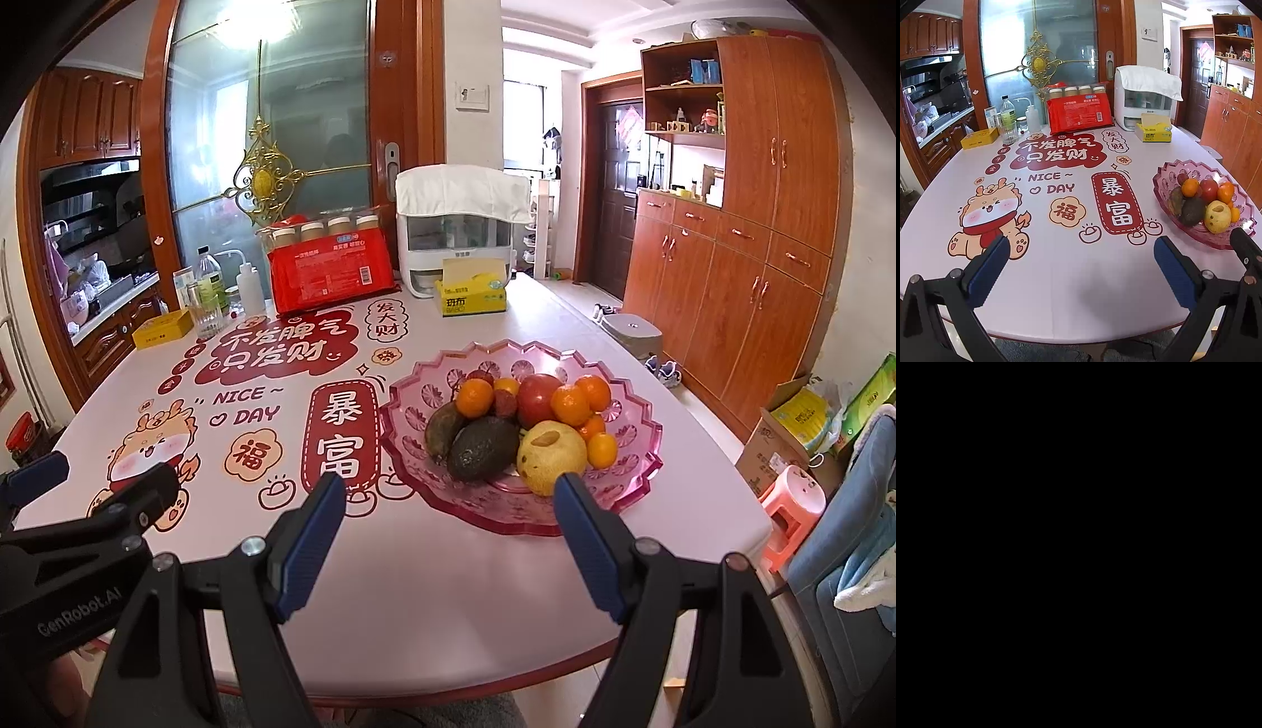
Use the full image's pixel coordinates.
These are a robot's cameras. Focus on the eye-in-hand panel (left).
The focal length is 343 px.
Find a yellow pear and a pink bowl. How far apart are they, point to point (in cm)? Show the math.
Yellow pear: at (552, 457), depth ≈ 28.2 cm
Pink bowl: at (628, 481), depth ≈ 26.0 cm
Gap across the image ≈ 7.0 cm
Depth gap = 28.2 − 26.0 = 2.2 cm
Distance = √(gap across the image² + depth gap²) = √(7.0² + 2.2²) = 7.3 cm
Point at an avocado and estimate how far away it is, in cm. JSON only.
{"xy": [481, 447], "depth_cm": 30.8}
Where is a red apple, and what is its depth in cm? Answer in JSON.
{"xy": [538, 399], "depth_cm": 35.1}
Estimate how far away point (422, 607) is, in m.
0.230
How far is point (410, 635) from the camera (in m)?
0.208
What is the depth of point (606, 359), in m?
0.535
